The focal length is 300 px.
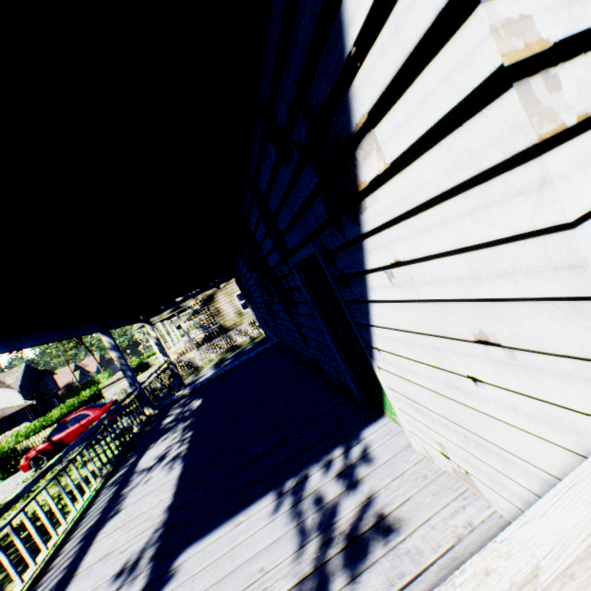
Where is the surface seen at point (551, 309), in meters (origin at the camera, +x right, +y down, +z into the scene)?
(0.87, 0.05, 1.01)

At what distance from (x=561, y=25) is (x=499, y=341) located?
3.52ft

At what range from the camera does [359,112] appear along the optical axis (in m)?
1.38

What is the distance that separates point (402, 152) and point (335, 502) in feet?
9.76

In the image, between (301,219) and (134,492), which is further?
(134,492)

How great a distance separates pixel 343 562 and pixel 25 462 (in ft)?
65.5

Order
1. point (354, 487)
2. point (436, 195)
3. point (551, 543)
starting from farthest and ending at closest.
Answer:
point (354, 487) > point (436, 195) > point (551, 543)

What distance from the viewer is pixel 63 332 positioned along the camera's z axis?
7.40m

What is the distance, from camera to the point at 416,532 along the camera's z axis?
7.12ft

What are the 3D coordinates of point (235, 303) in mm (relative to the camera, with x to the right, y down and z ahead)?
(-4839, 628, 23641)

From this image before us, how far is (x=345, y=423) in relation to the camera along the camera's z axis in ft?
12.9

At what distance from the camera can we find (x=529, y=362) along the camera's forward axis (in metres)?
1.19

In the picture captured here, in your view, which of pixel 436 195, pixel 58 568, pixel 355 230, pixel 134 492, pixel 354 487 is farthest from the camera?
pixel 134 492

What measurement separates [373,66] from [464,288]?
1000mm

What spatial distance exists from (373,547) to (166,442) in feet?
18.8

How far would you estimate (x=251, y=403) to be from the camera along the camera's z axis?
636 cm

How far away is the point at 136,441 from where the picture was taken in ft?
25.6

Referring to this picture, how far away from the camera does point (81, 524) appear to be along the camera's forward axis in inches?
192

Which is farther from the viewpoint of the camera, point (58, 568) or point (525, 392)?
point (58, 568)

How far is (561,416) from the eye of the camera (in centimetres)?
118

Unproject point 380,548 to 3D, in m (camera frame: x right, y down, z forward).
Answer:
(0.63, 1.87, 2.19)

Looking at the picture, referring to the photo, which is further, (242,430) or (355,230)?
(242,430)

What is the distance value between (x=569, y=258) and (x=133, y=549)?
16.4 feet
